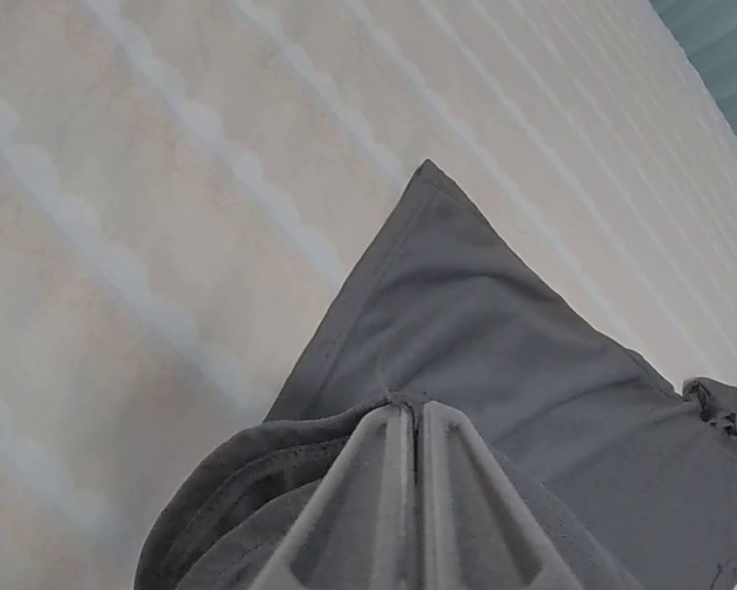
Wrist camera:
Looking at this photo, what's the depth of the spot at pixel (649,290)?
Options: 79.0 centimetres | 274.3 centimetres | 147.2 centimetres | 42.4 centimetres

42.4 centimetres

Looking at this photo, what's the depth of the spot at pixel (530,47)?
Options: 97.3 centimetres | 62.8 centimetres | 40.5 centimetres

40.5 centimetres

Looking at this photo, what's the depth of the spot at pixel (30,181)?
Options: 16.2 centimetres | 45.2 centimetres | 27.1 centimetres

16.2 centimetres

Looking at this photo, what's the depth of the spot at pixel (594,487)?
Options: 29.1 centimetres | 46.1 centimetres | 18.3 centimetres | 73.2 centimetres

29.1 centimetres

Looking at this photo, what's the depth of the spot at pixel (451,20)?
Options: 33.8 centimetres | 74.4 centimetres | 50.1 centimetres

33.8 centimetres

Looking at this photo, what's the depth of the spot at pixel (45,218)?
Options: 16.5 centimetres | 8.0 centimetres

16.5 centimetres

